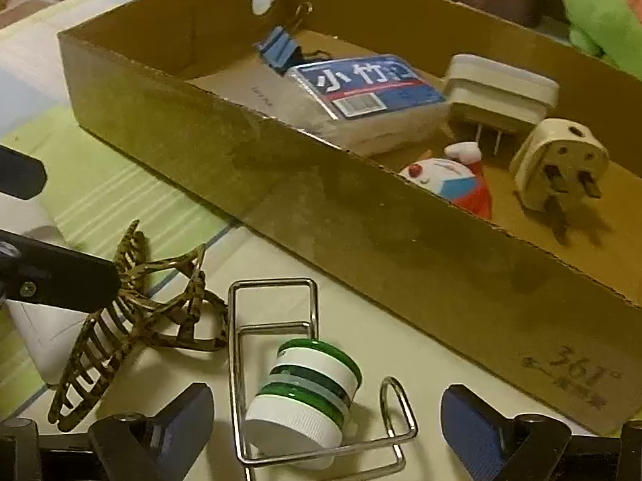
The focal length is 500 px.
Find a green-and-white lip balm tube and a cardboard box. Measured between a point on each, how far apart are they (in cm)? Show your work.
Green-and-white lip balm tube: pixel (300, 410), depth ≈ 14.5 cm
Cardboard box: pixel (590, 318), depth ≈ 14.5 cm
Gap in the image plane ≈ 9.6 cm
Depth gap = 14.5 - 14.5 = 0.0 cm
Distance = √(gap in the image plane² + depth gap²) = √(9.6² + 0.0²) = 9.6 cm
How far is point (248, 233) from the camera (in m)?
0.232
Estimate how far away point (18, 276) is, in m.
0.121
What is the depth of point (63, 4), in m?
0.429
